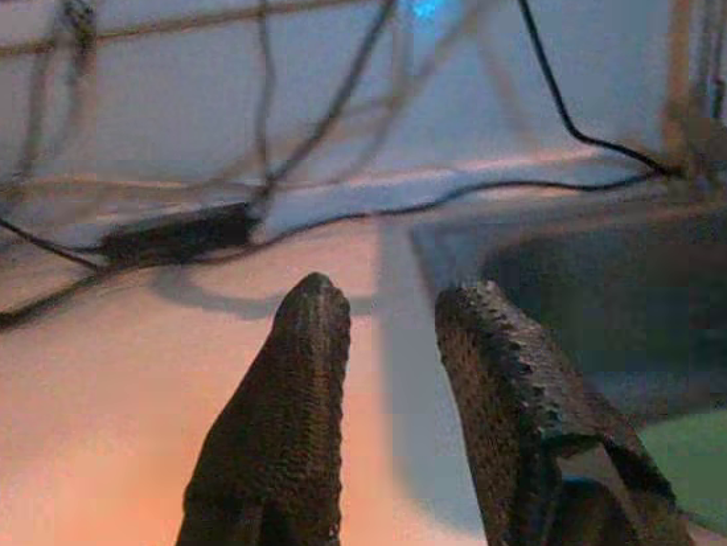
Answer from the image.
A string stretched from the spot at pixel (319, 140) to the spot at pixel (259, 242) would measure 4.4 in.
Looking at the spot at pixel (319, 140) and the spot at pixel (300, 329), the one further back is the spot at pixel (319, 140).
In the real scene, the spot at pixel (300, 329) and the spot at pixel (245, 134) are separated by 17.6 in, point to point.
